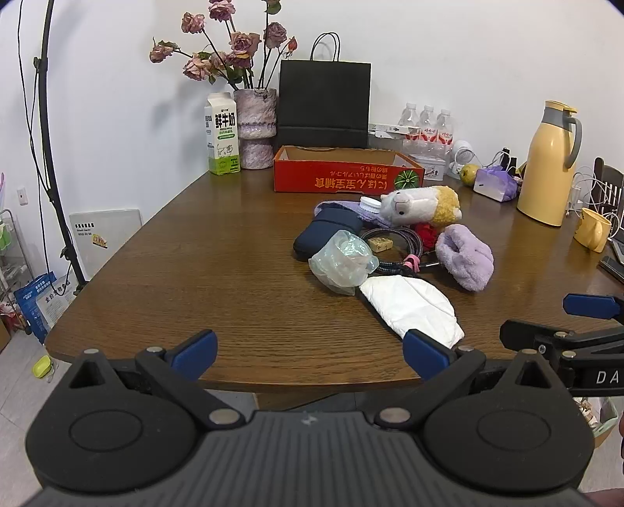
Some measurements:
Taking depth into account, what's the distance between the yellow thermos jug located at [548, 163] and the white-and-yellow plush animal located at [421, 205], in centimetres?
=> 46.2 centimetres
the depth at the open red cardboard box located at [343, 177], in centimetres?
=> 59.3 centimetres
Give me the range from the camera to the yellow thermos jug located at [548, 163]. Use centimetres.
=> 48.9 centimetres
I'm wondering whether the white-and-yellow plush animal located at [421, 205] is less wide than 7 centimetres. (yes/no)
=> yes
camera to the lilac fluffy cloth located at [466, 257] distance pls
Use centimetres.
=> 28.7 centimetres
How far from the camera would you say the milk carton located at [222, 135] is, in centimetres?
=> 71.5 centimetres
